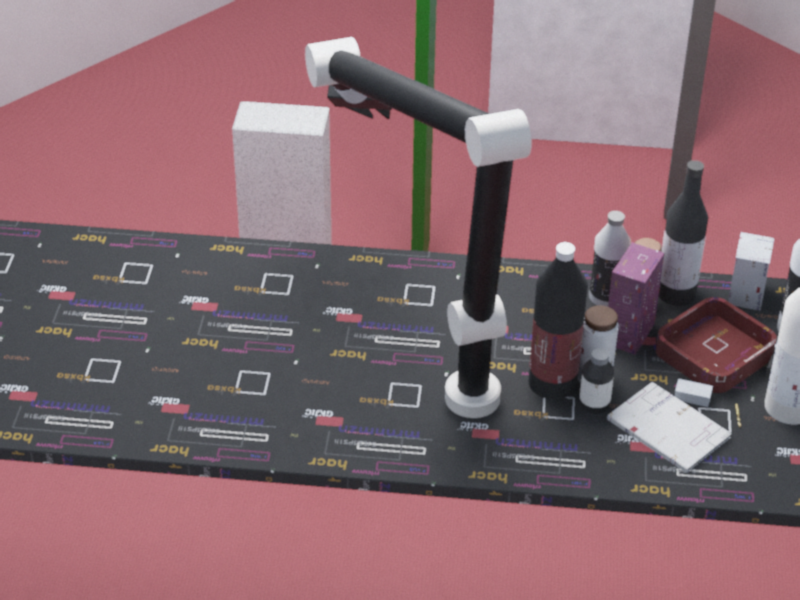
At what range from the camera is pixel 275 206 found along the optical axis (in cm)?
420.5

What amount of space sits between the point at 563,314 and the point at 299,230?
1.438 metres

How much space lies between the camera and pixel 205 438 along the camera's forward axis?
9.755 ft

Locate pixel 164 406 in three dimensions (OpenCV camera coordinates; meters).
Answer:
(-0.415, 0.187, 3.031)

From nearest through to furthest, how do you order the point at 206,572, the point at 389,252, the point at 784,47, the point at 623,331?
1. the point at 623,331
2. the point at 389,252
3. the point at 206,572
4. the point at 784,47

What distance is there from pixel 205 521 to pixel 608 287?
4.390 ft

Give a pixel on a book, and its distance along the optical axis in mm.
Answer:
[669,427], 2992 mm

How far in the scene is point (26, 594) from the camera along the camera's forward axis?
12.841ft

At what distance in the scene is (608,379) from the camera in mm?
2982

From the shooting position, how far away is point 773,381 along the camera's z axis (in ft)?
9.811

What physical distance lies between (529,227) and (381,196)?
17.64 inches

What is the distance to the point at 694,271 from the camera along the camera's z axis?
320.3cm

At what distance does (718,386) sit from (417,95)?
2.578ft

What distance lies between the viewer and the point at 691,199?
311.1 centimetres

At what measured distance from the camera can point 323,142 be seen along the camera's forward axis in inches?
160.49

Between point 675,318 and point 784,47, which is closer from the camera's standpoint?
point 675,318

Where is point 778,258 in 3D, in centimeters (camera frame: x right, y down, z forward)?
(106.6, -11.7, 484.8)

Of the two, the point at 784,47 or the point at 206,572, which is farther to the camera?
the point at 784,47
